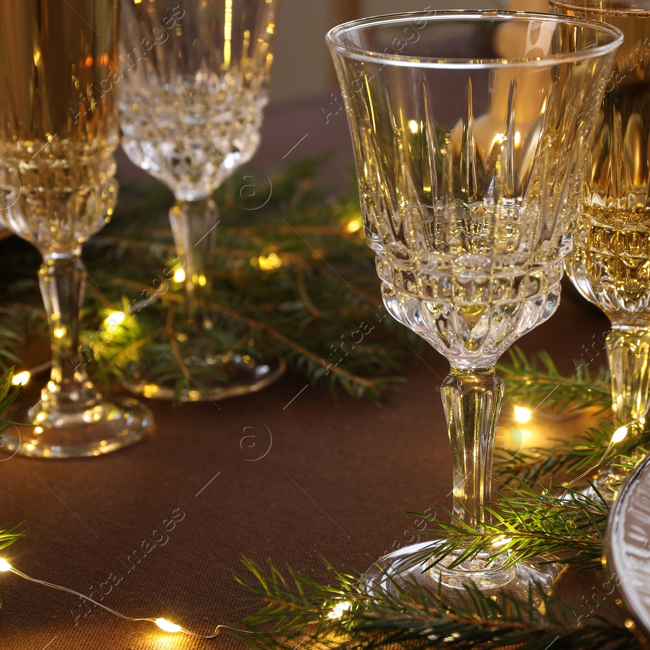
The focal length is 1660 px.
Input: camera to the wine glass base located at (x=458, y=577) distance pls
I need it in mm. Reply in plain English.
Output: Somewhere near 499 mm.
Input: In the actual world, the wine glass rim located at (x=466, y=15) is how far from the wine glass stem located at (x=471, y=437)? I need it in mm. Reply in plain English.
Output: 126 mm or so.
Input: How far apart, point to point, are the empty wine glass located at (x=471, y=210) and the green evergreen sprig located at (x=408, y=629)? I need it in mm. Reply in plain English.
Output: I get 121 mm.
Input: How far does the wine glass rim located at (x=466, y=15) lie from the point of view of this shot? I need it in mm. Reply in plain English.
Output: 488 mm, roughly.
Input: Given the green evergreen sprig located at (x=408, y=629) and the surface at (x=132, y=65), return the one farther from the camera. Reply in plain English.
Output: The surface at (x=132, y=65) is farther.
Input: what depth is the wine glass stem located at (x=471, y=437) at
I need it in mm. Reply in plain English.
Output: I'd estimate 505 mm.
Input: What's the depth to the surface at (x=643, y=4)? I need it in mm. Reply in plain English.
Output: That's 511 mm.
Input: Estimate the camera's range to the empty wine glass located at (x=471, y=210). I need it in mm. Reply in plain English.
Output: I'd say 482 mm.
